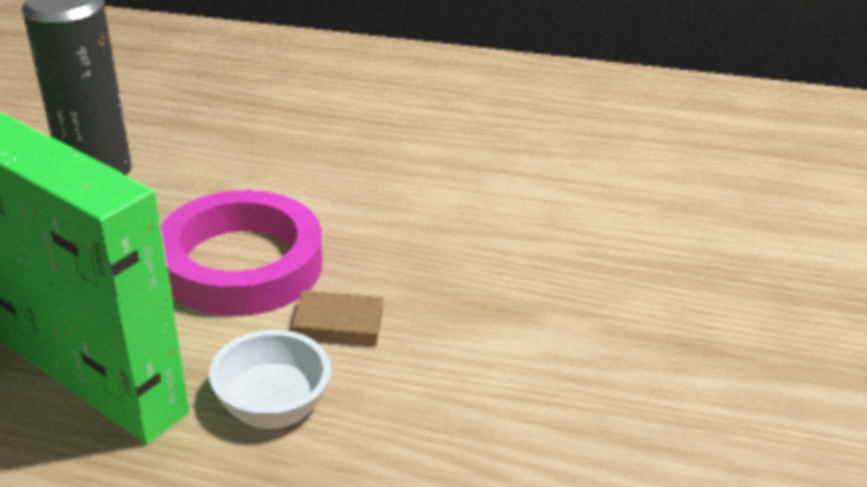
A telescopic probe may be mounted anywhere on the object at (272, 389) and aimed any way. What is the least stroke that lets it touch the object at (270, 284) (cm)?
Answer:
4.1 cm
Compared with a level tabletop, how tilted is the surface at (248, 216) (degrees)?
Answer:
90°
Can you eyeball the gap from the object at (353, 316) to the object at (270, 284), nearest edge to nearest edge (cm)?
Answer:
0.4 cm
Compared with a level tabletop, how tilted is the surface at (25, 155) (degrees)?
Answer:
0°
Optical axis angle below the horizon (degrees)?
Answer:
35°
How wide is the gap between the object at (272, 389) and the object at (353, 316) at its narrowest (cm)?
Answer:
1.9 cm
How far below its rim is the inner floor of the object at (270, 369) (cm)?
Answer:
1.7 cm
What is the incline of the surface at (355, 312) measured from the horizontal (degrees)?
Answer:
0°
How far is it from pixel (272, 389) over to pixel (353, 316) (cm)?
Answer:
7.1 cm
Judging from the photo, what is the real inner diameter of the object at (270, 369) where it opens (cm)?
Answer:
5.8 cm
